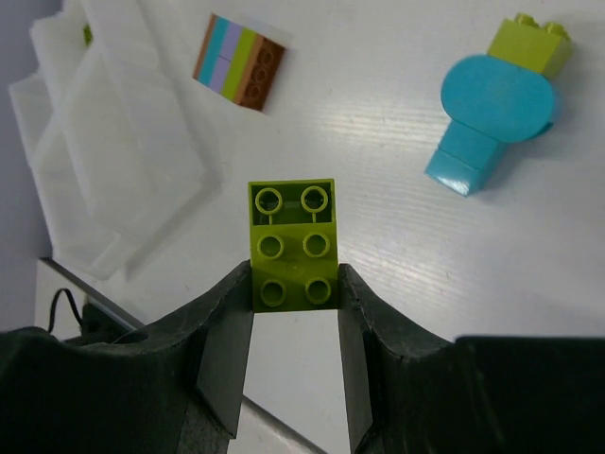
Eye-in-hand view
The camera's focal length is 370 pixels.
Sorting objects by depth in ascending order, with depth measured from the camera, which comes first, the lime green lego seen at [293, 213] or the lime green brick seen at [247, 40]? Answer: the lime green lego
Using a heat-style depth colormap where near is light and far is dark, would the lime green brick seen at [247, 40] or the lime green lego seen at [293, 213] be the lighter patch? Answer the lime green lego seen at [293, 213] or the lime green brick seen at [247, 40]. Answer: the lime green lego
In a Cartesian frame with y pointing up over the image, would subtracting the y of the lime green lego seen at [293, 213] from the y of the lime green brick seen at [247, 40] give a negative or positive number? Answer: positive
